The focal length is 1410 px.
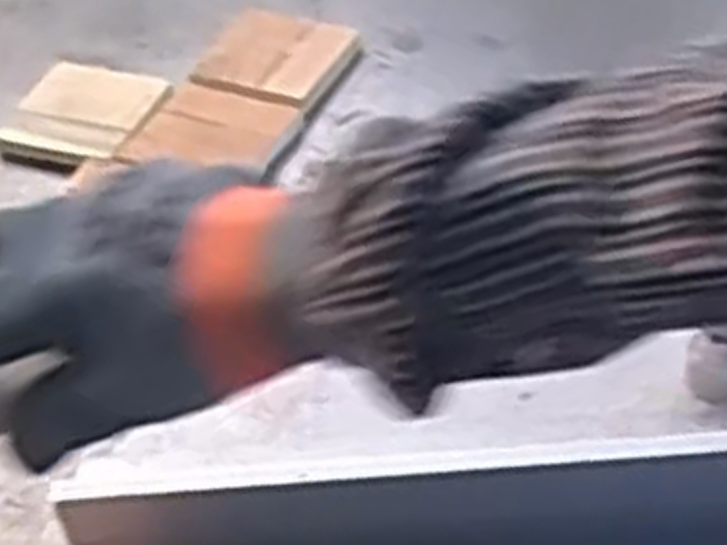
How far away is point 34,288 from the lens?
0.45m

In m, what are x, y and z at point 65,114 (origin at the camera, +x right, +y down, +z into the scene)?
(-0.197, -0.104, 0.942)

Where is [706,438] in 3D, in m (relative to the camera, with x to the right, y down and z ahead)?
(0.153, 0.074, 0.624)

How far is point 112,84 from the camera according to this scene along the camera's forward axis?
0.95 meters

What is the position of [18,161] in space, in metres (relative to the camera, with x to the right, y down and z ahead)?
(-0.225, -0.072, 0.931)

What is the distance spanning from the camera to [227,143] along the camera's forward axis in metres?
0.90

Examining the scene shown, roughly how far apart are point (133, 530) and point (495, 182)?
0.31 m

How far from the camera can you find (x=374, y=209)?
41.2 cm

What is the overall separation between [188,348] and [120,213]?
1.96 inches

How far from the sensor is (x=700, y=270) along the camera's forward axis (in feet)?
1.26

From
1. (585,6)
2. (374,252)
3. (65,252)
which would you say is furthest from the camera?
(585,6)

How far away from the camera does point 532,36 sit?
0.99 meters

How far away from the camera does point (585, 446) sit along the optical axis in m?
0.63

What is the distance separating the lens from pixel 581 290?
0.41 metres

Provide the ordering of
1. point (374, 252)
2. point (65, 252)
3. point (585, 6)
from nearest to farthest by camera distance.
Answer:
point (374, 252) → point (65, 252) → point (585, 6)

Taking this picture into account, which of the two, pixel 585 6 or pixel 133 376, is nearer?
pixel 133 376

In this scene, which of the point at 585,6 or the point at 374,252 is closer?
the point at 374,252

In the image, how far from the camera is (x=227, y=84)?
0.95 meters

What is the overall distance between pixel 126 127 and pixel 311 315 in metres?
0.54

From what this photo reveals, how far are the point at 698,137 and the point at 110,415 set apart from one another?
0.21m

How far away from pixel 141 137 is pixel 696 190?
586 millimetres

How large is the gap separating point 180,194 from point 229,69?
20.11 inches
